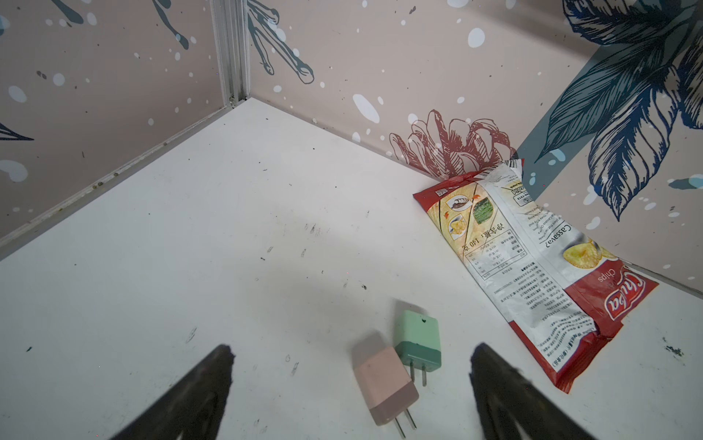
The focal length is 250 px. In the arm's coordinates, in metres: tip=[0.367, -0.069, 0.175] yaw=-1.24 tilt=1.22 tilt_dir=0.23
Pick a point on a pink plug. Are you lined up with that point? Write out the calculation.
Pink plug: at (383, 380)
Going straight down, the gripper lands at: (297, 412)
Gap right in the picture ≈ 0.069 m
Gap up in the picture ≈ 0.020 m
Picture right, in the arm's axes = (cos(yaw), sin(yaw)) = (cos(-1.24), sin(-1.24)) = (0.325, -0.946)
Picture up, in the arm's axes = (-sin(yaw), cos(yaw)) = (0.946, 0.325)
Move = gap right · picture right + gap up · picture up = 0.069 · (0.325, -0.946) + 0.020 · (0.946, 0.325) = (0.041, -0.059) m
Target = tip + move = (0.367, -0.069) + (0.041, -0.059) = (0.408, -0.128) m
Distance to move = √(0.041² + (-0.059)²) = 0.072 m
Lined up (within 0.02 m)? 0.072 ≥ 0.02, so no
